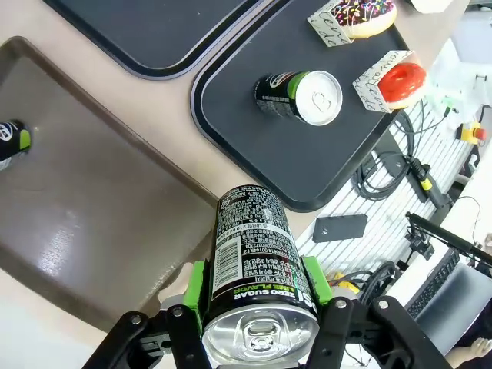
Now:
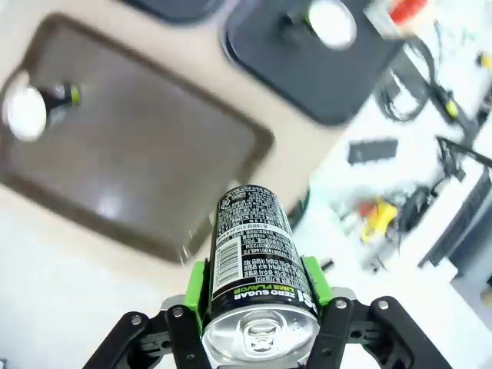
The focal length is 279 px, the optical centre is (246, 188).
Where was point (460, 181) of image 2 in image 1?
[427, 255]
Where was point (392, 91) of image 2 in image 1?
[368, 168]
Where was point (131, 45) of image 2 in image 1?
[90, 91]
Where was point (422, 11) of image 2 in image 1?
[417, 90]
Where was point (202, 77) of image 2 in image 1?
[163, 140]
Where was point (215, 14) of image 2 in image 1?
[187, 69]
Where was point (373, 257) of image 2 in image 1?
hidden
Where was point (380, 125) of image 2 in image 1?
[351, 202]
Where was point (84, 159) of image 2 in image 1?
[28, 208]
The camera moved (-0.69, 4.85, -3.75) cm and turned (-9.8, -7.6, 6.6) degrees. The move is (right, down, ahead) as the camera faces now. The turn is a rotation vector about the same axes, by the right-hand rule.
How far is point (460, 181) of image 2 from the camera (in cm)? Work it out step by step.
In image 1: (427, 255)
Lens distortion: too large to triangulate
Depth ≈ 71.8 cm
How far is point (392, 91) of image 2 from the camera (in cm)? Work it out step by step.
In image 1: (368, 168)
Lens distortion: too large to triangulate
Depth ≈ 58.7 cm
